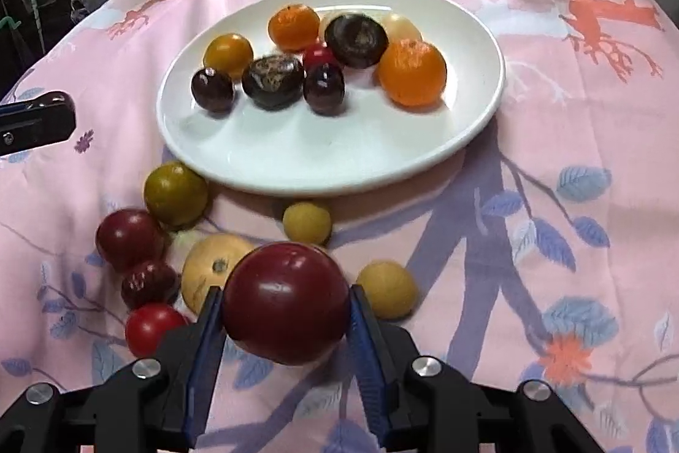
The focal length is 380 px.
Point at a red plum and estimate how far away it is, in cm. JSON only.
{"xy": [287, 301], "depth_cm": 10.3}
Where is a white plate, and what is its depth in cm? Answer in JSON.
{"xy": [355, 162], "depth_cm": 22.3}
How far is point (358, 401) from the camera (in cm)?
15.0
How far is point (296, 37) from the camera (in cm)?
29.6
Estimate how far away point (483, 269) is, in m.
0.17
